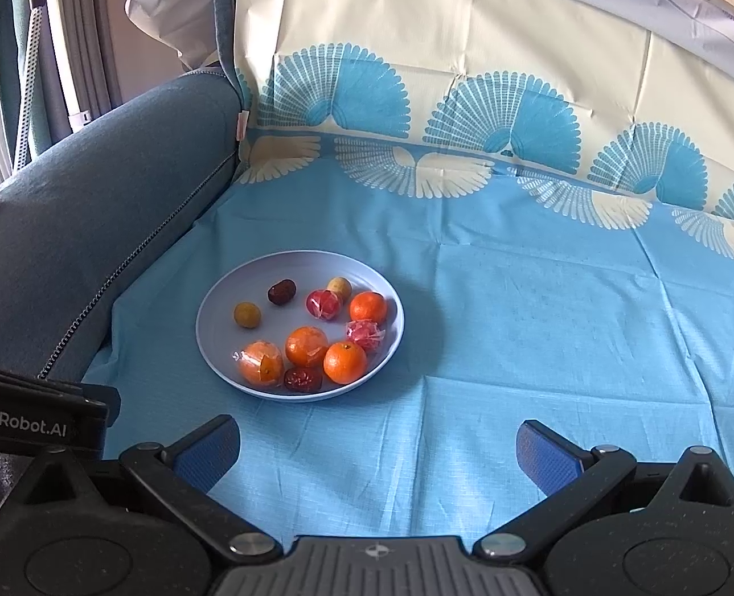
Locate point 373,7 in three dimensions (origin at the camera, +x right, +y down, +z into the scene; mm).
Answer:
(7, -476, 579)

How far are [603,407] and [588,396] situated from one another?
1.9 centimetres

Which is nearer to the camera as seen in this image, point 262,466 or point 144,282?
point 262,466

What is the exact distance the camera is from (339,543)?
0.192 ft

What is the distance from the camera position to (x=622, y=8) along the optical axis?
0.489m

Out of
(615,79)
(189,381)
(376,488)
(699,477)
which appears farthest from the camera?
(615,79)

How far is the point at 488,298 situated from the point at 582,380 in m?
0.140

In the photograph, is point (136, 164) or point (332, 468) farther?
point (136, 164)

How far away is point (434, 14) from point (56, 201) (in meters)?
0.598

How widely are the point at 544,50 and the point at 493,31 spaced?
0.089 m

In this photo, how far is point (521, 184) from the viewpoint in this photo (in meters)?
0.653

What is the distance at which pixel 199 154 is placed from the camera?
0.567 metres

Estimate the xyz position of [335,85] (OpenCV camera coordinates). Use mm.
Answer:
(-55, -357, 650)

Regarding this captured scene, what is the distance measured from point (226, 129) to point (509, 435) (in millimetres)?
607

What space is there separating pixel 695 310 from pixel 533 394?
0.311 metres

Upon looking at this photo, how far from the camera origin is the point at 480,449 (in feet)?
1.046

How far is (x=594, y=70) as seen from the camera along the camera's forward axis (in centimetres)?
56.9

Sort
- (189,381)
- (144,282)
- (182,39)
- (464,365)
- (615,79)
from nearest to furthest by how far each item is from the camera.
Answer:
(189,381)
(464,365)
(144,282)
(615,79)
(182,39)

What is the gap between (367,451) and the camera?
31.8cm

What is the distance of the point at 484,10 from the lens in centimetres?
55.5

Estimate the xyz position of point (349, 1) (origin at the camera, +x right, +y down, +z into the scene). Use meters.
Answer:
(-0.032, -0.489, 0.577)

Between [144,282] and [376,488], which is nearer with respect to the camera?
[376,488]

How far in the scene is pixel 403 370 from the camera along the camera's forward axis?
1.244 ft
